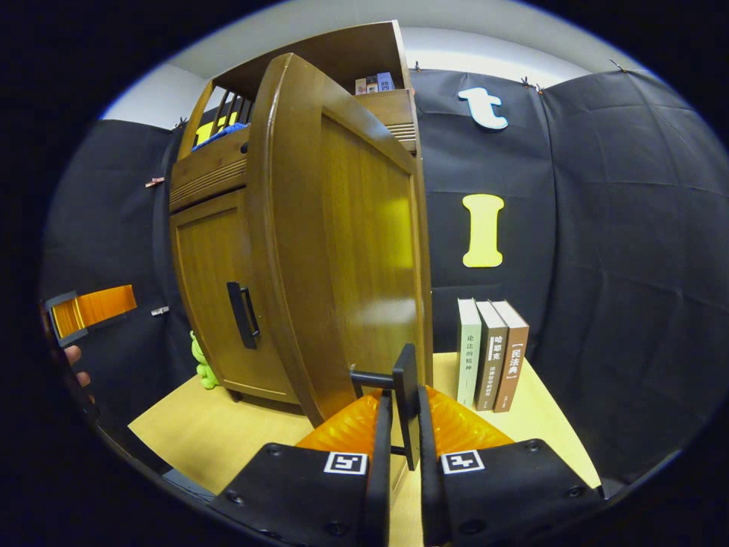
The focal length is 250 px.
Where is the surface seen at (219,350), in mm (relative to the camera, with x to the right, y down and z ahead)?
(-376, 212, 508)

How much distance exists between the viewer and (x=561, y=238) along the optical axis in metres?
0.774

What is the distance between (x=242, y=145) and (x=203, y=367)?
0.757 m

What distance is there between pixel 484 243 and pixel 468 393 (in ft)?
2.095

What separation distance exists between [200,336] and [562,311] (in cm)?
130.9

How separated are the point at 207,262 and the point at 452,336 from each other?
0.940 meters

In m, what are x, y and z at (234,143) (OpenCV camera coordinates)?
(-0.272, -0.291, 0.369)

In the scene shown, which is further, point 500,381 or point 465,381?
point 465,381

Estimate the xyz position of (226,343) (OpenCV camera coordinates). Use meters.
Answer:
(-0.333, 0.180, 0.489)

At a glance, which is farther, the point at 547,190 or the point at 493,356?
the point at 547,190

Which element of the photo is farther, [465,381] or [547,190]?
[547,190]

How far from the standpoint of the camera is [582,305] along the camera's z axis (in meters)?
0.677

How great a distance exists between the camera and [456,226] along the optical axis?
33.55 inches

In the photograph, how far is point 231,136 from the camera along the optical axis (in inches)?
14.52

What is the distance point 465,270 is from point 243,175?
829 mm

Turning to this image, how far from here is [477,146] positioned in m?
0.767

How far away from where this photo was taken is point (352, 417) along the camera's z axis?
0.097m

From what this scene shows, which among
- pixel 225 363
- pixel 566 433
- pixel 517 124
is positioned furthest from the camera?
pixel 517 124

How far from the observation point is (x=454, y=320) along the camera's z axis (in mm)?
942

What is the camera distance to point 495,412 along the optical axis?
0.441 metres

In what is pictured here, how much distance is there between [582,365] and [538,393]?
1.590 ft

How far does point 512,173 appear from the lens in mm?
774

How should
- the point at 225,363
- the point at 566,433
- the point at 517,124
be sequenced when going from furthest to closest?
the point at 517,124, the point at 225,363, the point at 566,433
